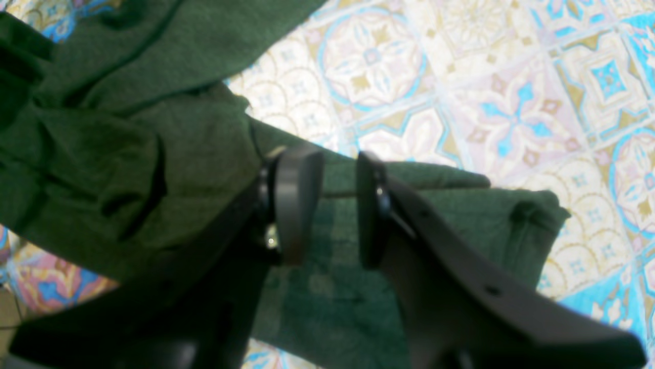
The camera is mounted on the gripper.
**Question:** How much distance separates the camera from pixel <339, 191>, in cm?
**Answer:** 21.2 centimetres.

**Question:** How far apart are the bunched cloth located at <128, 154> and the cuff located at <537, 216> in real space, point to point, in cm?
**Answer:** 31.0 centimetres.

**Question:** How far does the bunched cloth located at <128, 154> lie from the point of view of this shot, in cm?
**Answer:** 21.0 centimetres.

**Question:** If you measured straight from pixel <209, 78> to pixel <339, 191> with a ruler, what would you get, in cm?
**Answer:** 13.4 centimetres.

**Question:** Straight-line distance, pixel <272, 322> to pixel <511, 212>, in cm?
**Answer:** 19.5 centimetres.

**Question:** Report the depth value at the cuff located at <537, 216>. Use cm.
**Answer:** 20.8 centimetres.

